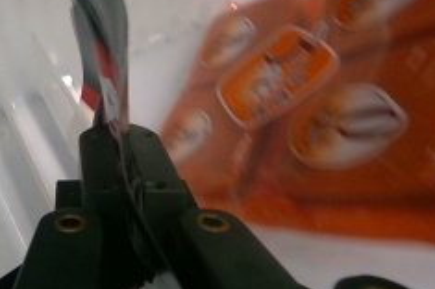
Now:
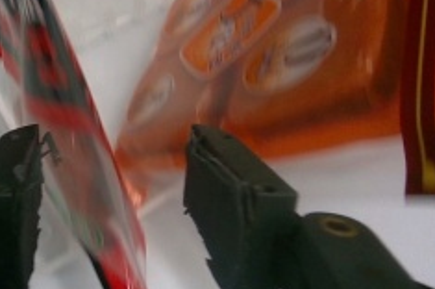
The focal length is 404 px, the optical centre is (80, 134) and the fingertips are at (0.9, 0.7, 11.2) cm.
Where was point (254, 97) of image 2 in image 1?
[302, 165]
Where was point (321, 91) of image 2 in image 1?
[383, 181]
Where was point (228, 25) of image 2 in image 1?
[274, 68]
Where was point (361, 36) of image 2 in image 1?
out of view
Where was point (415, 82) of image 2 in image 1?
out of view
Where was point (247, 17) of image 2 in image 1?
[296, 65]
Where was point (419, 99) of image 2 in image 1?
out of view
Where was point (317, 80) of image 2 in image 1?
[378, 167]
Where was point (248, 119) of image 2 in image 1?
[296, 190]
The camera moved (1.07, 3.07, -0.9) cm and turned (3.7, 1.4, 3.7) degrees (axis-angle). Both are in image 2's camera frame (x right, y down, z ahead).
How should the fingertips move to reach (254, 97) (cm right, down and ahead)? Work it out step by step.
In image 1: (302, 165)
Lens distortion: small
Without the rotation = (302, 165) rotated by (-3.7, -1.4, -3.7) degrees = (293, 177)
Parallax in y = 177 − 97 = 80 px
Pixels from centre = 177 − 134 = 43 px
Depth = (focal length × move down − pixels from centre × move ahead) / parallax = (404 × 3.07 − 43 × (-0.9)) / 80 = (1240.28 − (-38.7)) / 80 = 1278.98 / 80 = 16.0 cm
Right of the camera = (x − centre x) × depth / focal length = (254 − 80) × 16.0 / 404 = 6.9 cm
Down from the camera = (y − centre y) × depth / focal length = (97 − 134) × 16.0 / 404 = -1.5 cm
Offset = (right, down, depth) − fingertips = (6.9, -1.5, 16.0) − (0.9, 0.7, 11.2) = (6.0, -2.2, 4.8) cm
Between the fingers? no
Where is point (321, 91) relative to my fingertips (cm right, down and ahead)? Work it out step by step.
In image 1: (383, 181)
Lens distortion: small
Without the rotation = (383, 181) rotated by (-3.7, -1.4, -3.7) degrees = (373, 187)
Parallax in y = 187 − 91 = 96 px
Pixels from centre = 187 − 134 = 53 px
Depth = (focal length × move down − pixels from centre × move ahead) / parallax = (404 × 3.07 − 53 × (-0.9)) / 96 = (1240.28 − (-47.7)) / 96 = 1287.98 / 96 = 13.4 cm
Right of the camera = (x − centre x) × depth / focal length = (321 − 80) × 13.4 / 404 = 8.0 cm
Down from the camera = (y − centre y) × depth / focal length = (91 − 134) × 13.4 / 404 = -1.4 cm
Offset = (right, down, depth) − fingertips = (8.0, -1.4, 13.4) − (0.9, 0.7, 11.2) = (7.1, -2.1, 2.2) cm
Between the fingers? no
